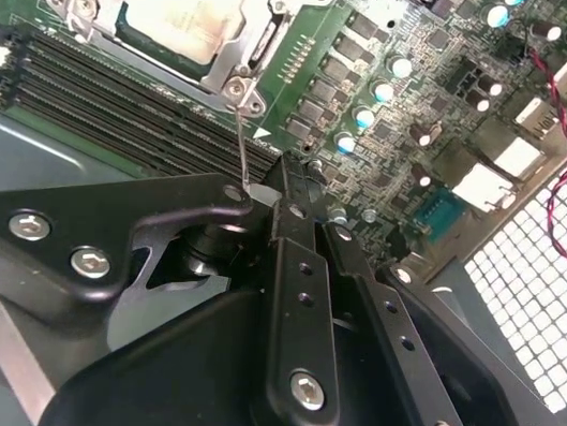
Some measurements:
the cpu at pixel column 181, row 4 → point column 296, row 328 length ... 0.144 m
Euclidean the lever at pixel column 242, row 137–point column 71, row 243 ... 0.139 m
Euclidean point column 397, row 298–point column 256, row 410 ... 0.050 m
